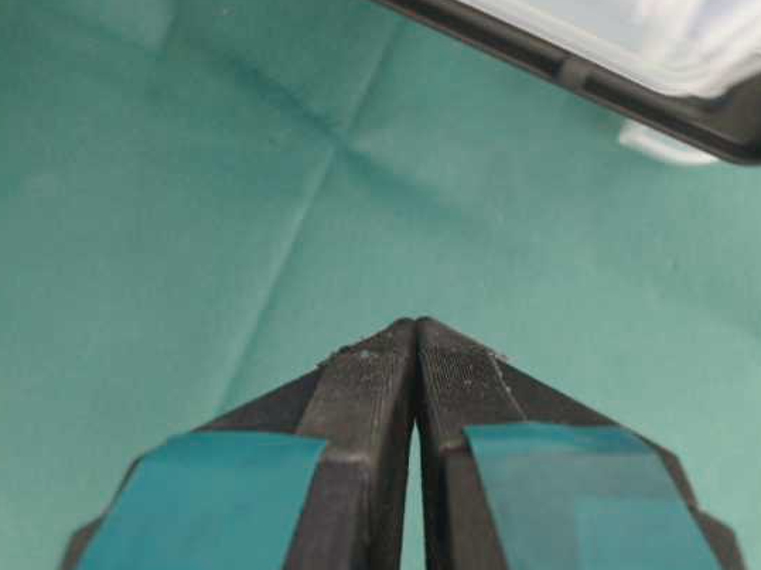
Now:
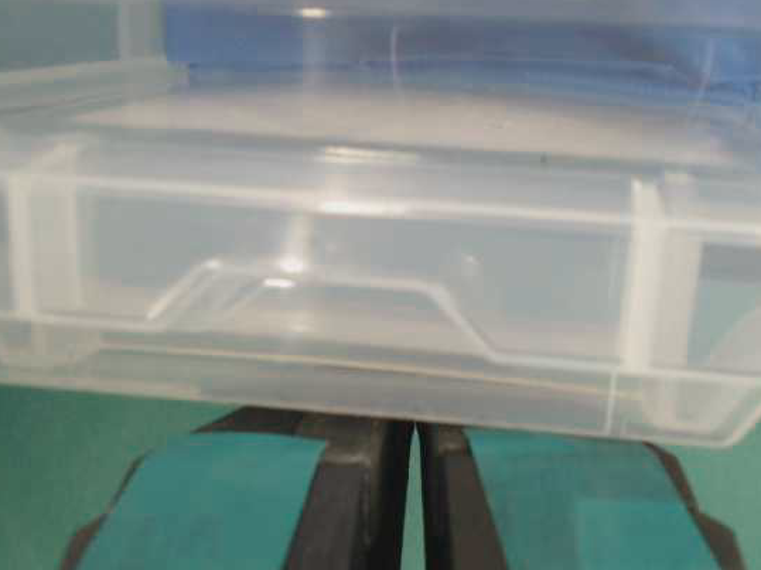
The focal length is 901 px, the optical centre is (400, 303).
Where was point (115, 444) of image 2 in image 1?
[7, 210]
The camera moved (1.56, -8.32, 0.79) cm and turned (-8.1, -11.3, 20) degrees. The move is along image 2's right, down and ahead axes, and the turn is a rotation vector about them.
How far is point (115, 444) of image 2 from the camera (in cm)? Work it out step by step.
In image 1: (7, 210)
Lens distortion: small
Without the rotation = (7, 210) rotated by (8.1, 11.3, -20) degrees = (168, 196)
Shift in y = 196 - 444 = -248 px
Pixels from centre = 196 - 303 = -107 px
Depth = (focal length · move down - pixels from centre · move ahead) / shift = (901 · (-8.32) - (-107) · 0.79) / (-248) = (-7496.32 - (-84.53)) / (-248) = -7411.79 / (-248) = 29.9 cm
